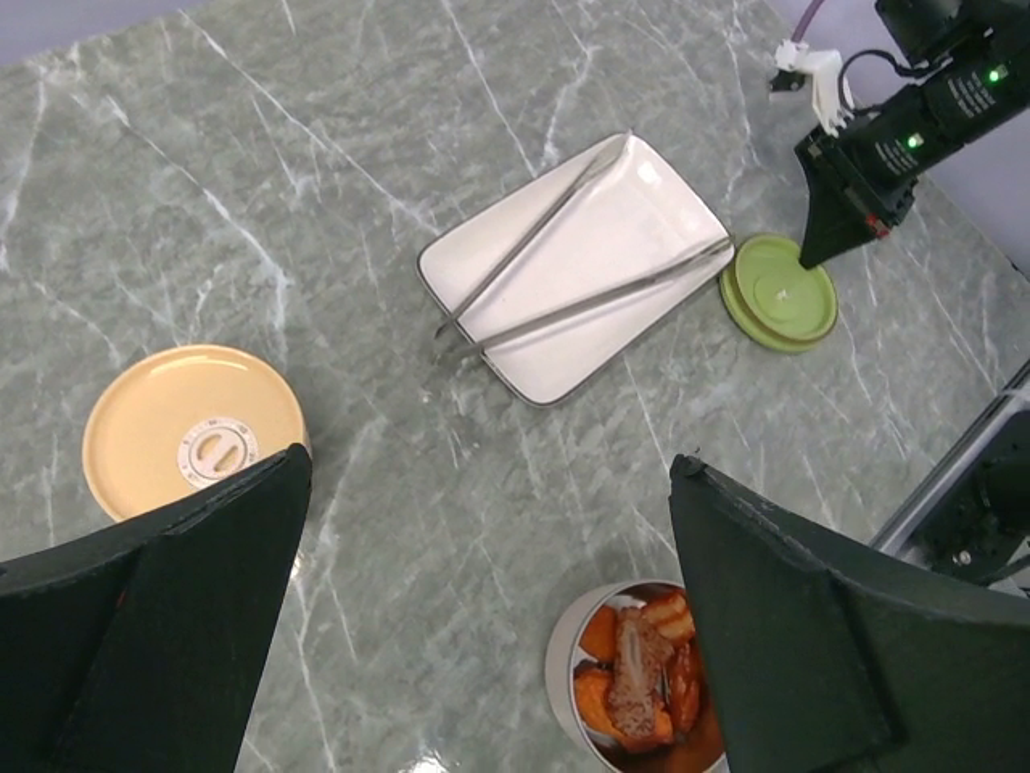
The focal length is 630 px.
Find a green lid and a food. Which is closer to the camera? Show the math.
Green lid: at (781, 301), depth ≈ 55.8 cm
Food: at (667, 612), depth ≈ 41.0 cm
Compare the depths: 41.0 < 55.8
Closer: food
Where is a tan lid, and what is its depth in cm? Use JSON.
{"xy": [190, 414], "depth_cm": 35.7}
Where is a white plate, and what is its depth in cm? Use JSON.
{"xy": [623, 226], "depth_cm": 52.3}
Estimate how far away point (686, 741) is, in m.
0.40
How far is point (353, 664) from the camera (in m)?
0.40
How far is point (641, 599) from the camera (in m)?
0.43
